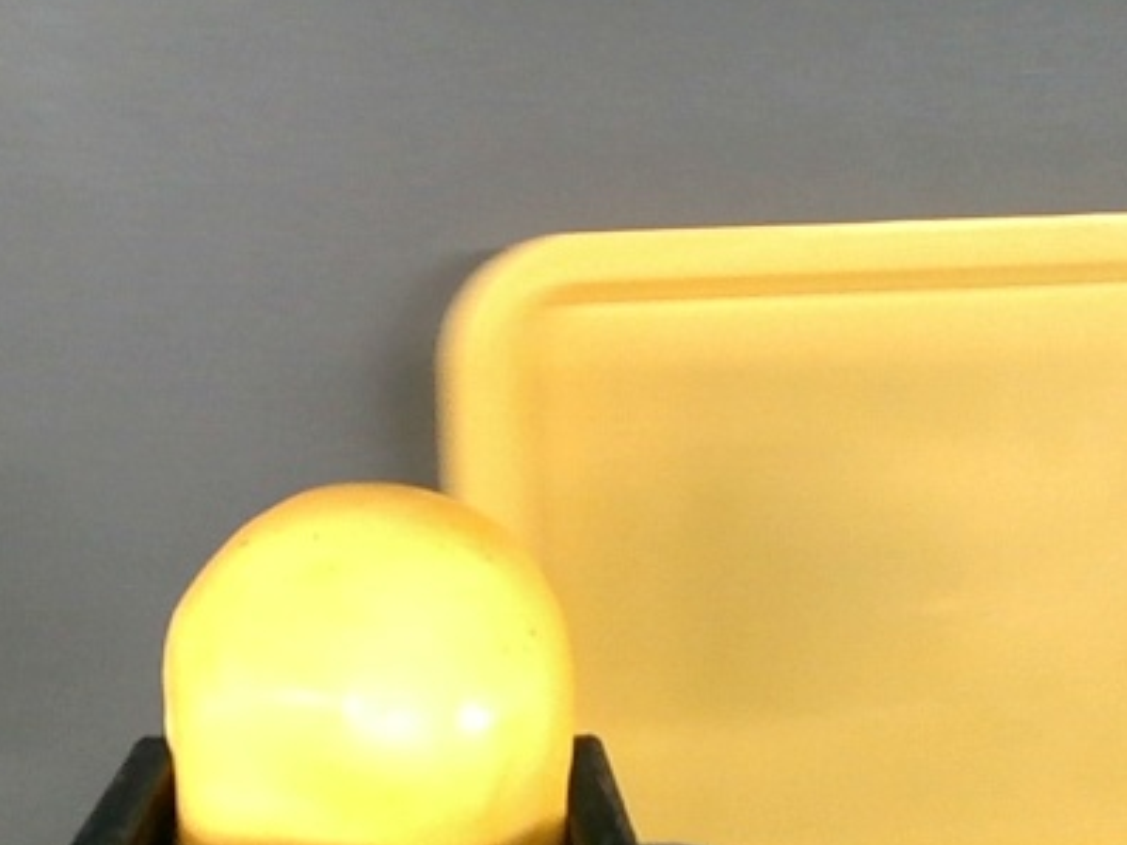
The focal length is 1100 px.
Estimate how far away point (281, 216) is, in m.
0.329
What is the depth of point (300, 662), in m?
0.142
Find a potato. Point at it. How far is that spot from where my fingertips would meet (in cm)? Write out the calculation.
Where the fingertips would meet: at (372, 838), depth ≈ 16.4 cm
Potato: at (368, 767), depth ≈ 13.8 cm
Ahead = object depth − fingertip depth = 13.8 − 16.4 = -2.6 cm
Right of the fingertips ≈ 0.1 cm
Down from the fingertips ≈ -1.9 cm
Distance = √(ahead² + right² + down²) = √((-2.6)² + 0.1² + (-1.9)²) = 3.2 cm
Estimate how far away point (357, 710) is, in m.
0.139
